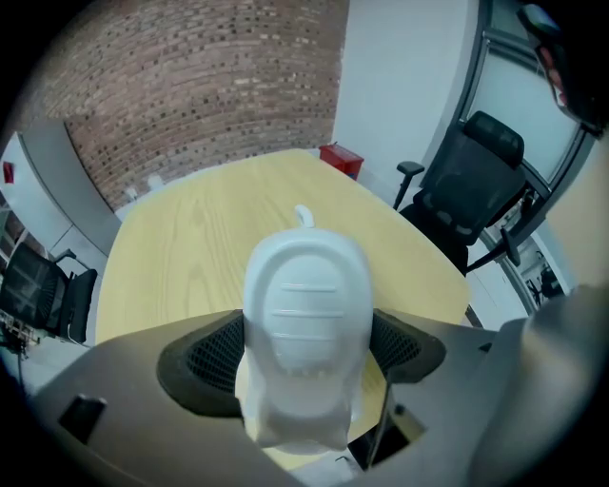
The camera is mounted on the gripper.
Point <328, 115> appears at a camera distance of 49.9 in.
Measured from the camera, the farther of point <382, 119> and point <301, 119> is point <301, 119>.
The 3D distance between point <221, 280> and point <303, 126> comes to 66.0 in.
